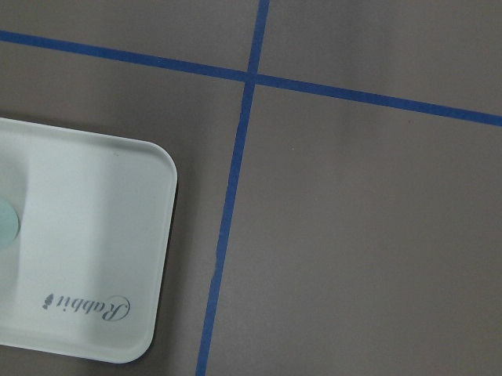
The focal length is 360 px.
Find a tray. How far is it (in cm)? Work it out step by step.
Position in the image: (91, 195)
Endpoints: (56, 352), (91, 133)
Apparent size = √((91 − 56)² + (352 − 133)²) = 222 px
Real size ≈ 22.6 cm
Distance from the camera = focal length × real size ÷ apparent size = 360 × 22.6 ÷ 222 = 36.6 cm
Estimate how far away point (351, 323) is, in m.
0.378
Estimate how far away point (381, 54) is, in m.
0.363
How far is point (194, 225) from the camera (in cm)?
37.0
